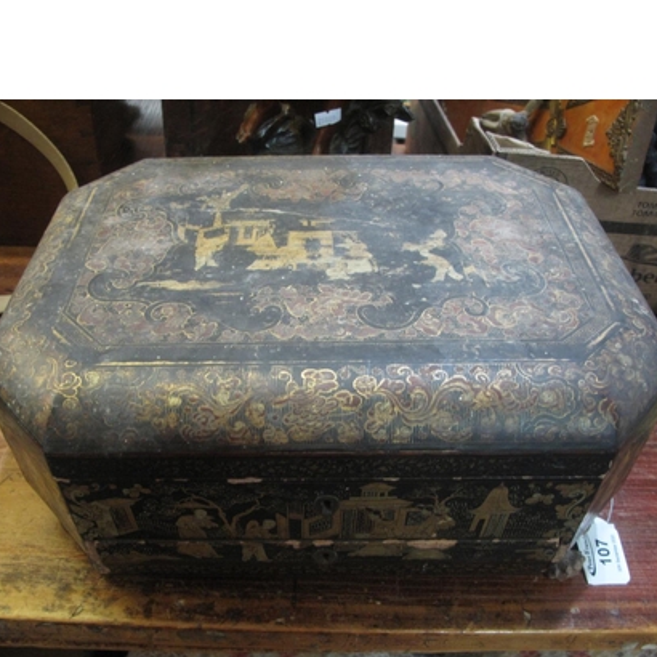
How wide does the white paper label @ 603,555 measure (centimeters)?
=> It's about 2.4cm across.
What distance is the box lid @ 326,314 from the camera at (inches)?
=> I'd estimate 21.7in.
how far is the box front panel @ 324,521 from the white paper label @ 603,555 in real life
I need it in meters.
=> Just about 0.181m.
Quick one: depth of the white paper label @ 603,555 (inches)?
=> It's about 24.4in away.
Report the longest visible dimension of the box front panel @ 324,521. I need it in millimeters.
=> I make the box front panel @ 324,521 about 273mm.
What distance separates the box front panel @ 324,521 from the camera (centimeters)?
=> 55.5cm.
